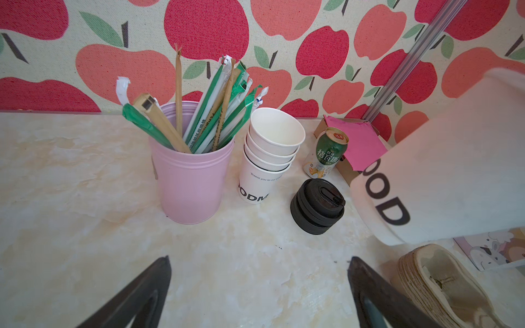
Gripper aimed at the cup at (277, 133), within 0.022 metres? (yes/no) no
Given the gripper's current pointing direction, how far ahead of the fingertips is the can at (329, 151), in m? About 0.300 metres.
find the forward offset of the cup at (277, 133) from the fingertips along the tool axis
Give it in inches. About 8.3 inches.
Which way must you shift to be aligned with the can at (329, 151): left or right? Right!
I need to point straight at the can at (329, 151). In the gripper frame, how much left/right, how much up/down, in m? Right by 0.157 metres and down by 0.073 metres.
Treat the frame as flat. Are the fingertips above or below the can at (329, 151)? Below.
